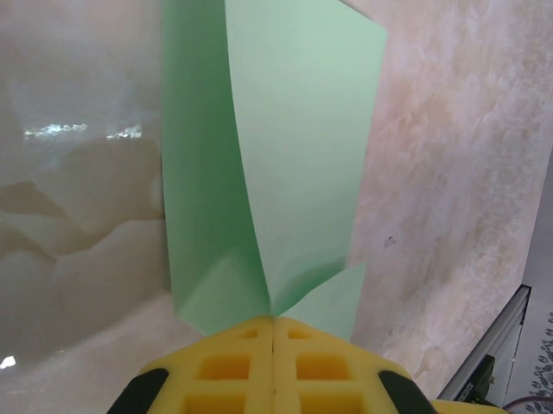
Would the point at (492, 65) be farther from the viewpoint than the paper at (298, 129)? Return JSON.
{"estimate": true}
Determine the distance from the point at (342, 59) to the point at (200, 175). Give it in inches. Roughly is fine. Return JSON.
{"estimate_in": 3}
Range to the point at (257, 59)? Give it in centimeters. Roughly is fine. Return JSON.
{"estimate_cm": 11}
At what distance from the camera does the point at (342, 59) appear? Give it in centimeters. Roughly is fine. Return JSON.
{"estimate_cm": 14}
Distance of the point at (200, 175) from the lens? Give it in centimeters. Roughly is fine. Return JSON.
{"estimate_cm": 10}
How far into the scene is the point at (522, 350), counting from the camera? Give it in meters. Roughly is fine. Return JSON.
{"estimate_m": 0.66}
